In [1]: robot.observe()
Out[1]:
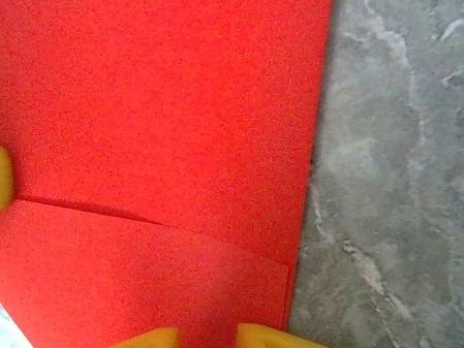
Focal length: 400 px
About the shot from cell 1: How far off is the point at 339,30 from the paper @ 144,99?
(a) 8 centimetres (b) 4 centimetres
(b) 4 centimetres

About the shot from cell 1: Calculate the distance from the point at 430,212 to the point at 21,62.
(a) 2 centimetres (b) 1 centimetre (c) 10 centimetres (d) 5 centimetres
(c) 10 centimetres

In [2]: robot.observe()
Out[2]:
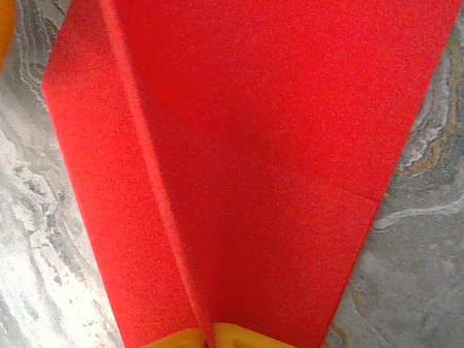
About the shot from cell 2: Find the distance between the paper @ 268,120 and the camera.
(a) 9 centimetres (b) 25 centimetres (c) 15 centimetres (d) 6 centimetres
(a) 9 centimetres

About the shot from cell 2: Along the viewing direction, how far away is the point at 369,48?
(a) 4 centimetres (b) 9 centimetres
(b) 9 centimetres

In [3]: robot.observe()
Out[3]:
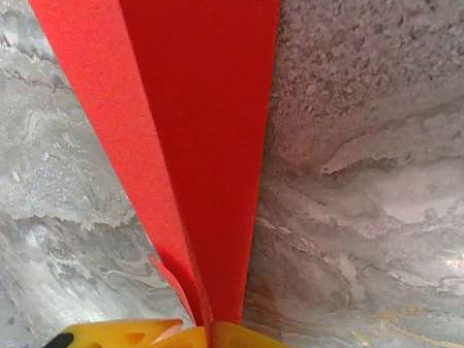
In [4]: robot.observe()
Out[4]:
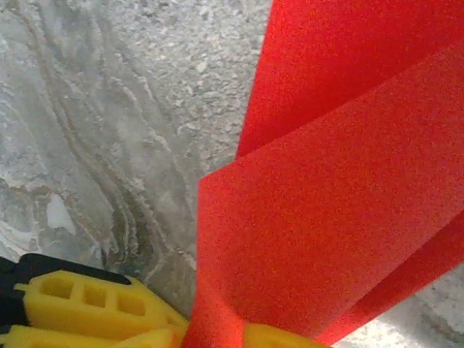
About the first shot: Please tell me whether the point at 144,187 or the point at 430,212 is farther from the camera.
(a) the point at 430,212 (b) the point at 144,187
(b) the point at 144,187

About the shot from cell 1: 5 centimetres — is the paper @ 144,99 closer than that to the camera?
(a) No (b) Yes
(a) No

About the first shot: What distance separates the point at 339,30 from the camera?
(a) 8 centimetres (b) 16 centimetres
(a) 8 centimetres

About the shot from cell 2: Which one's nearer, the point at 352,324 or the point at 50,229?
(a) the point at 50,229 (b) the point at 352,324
(b) the point at 352,324

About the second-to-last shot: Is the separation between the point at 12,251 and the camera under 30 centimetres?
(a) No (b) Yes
(a) No

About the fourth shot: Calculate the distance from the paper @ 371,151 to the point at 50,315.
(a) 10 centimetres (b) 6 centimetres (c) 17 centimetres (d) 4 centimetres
(a) 10 centimetres

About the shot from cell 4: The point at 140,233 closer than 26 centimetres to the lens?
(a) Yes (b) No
(a) Yes

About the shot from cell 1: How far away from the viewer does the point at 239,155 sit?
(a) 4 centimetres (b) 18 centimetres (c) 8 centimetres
(c) 8 centimetres

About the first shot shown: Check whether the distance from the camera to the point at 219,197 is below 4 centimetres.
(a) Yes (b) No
(b) No

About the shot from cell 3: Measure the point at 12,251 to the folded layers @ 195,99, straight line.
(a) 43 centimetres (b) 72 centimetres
(a) 43 centimetres

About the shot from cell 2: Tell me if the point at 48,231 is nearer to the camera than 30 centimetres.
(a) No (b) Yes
(b) Yes

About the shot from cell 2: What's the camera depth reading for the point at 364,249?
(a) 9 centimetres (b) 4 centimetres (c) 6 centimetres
(a) 9 centimetres

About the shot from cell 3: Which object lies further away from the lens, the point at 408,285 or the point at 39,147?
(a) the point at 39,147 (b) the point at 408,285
(a) the point at 39,147

